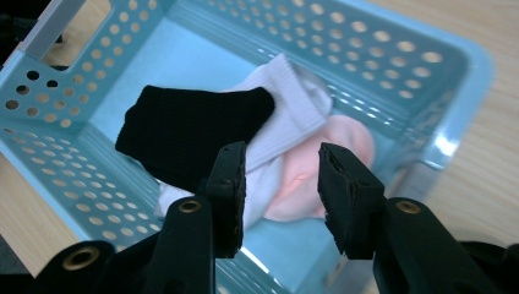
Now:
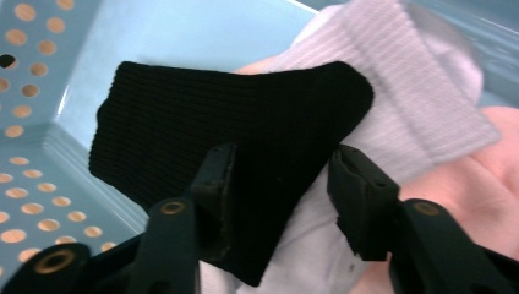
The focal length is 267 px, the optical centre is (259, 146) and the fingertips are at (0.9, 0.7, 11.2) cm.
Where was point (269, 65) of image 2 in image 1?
[230, 89]
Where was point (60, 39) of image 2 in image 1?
[109, 71]
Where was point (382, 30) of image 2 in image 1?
[281, 74]
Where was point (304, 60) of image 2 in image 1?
[247, 87]
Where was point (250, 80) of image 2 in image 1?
[218, 95]
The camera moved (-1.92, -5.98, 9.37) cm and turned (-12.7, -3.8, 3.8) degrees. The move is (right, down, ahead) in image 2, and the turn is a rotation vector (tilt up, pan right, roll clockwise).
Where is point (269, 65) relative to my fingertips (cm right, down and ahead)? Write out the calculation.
In image 1: (230, 89)
Lens distortion: small
With the camera's turn undone = (230, 89) rotated by (12.7, 3.8, -3.8) degrees = (240, 25)
Shift in y = 25 − 65 = -40 px
Pixels from centre = 25 − 146 = -121 px
Depth = (focal length × move down − pixels from centre × move ahead) / shift = (267 × (-5.98) − (-121) × 9.37) / (-40) = (-1596.66 − (-1133.77)) / (-40) = -462.89 / (-40) = 11.6 cm
Right of the camera = (x − centre x) × depth / focal length = (269 − 259) × 11.6 / 267 = 0.4 cm
Down from the camera = (y − centre y) × depth / focal length = (65 − 146) × 11.6 / 267 = -3.5 cm
From the fingertips = (right, down, depth) − fingertips = (0.4, -3.5, 11.6) − (0.9, 0.7, 11.2) = (-0.5, -4.2, 0.4) cm
Would closing now pinch that exact spot? no
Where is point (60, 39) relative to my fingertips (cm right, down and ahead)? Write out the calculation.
In image 1: (109, 71)
Lens distortion: small
With the camera's turn undone = (109, 71) rotated by (12.7, 3.8, -3.8) degrees = (113, 17)
Shift in x = 113 − 60 = 53 px
Pixels from centre = 113 − 259 = -146 px
Depth = (focal length × move right − pixels from centre × move ahead) / shift = (267 × (-1.92) − (-146) × 9.37) / 53 = (-512.64 − (-1368.02)) / 53 = 855.38 / 53 = 16.1 cm
Right of the camera ≈ -12.1 cm
Down from the camera ≈ -6.6 cm
From the fingertips = (right, down, depth) − fingertips = (-12.1, -6.6, 16.1) − (0.9, 0.7, 11.2) = (-13.0, -7.3, 4.9) cm
Would closing now pinch that exact spot? no
